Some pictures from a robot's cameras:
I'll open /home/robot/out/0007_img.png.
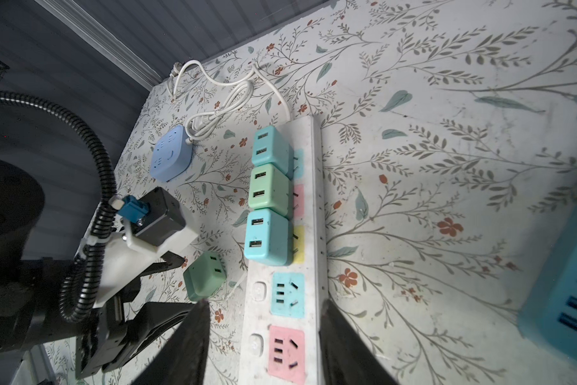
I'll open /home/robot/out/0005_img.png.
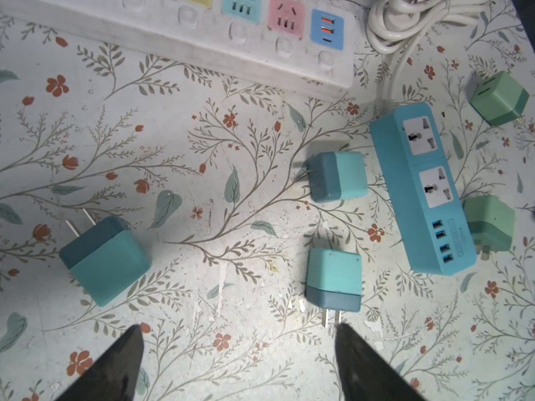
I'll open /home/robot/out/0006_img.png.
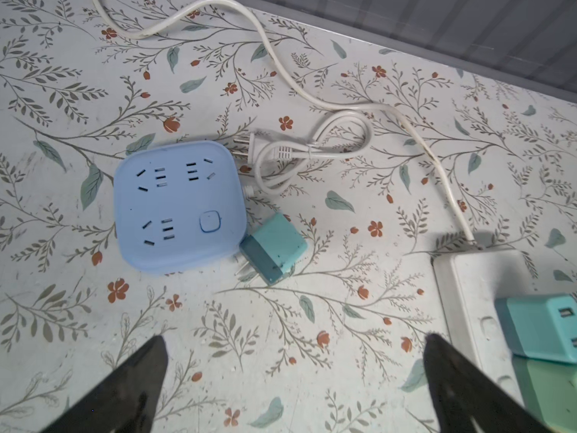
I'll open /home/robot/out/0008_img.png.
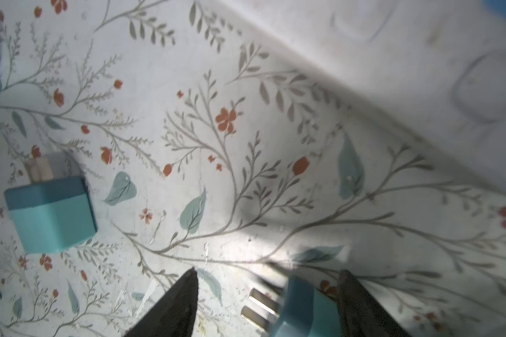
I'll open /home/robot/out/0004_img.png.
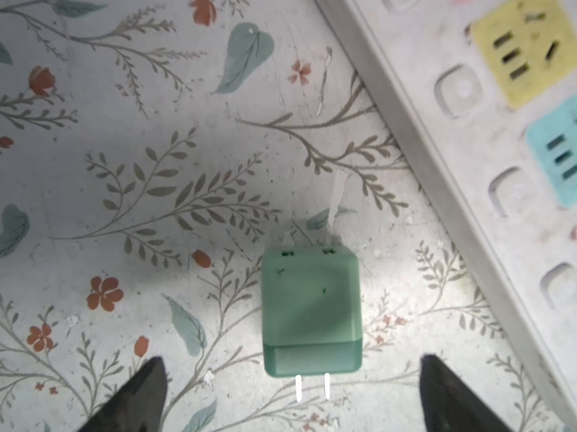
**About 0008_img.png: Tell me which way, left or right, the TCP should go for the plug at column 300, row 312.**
right

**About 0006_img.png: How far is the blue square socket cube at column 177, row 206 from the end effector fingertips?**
0.154 m

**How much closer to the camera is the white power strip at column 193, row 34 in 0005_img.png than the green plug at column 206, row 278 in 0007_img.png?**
0.078 m

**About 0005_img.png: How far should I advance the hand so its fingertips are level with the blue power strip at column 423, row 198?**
0.137 m

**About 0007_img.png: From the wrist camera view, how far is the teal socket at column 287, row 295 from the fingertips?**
0.113 m

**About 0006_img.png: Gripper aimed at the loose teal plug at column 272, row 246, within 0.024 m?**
no

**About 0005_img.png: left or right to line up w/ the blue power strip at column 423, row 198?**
right

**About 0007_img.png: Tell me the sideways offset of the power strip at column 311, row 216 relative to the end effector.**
0.048 m right

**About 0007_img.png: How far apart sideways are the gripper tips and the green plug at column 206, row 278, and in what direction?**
0.070 m left

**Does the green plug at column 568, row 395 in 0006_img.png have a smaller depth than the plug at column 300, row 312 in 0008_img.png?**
no

